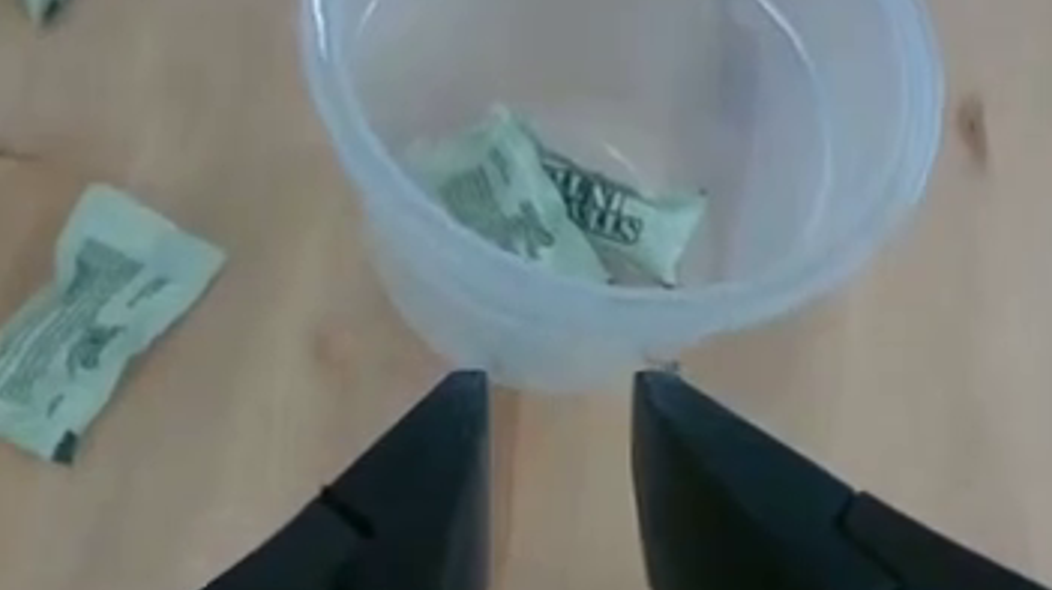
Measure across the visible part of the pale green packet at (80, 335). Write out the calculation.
Real span ≈ 5.6 cm
Edge pixels: (10, 440), (161, 216)
Apparent span = √((161 - 10)² + (440 - 216)²) = 270 px
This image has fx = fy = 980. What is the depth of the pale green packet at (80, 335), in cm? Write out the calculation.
Distance from the camera = focal length · real span / apparent span = 980 · 5.6 / 270 = 20.3 cm
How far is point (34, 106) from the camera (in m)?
0.233
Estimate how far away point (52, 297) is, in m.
0.210
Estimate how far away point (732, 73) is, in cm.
20.9
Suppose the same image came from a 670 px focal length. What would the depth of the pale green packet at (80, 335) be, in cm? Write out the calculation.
Distance from the camera = focal length · real span / apparent span = 670 · 5.6 / 270 = 13.9 cm
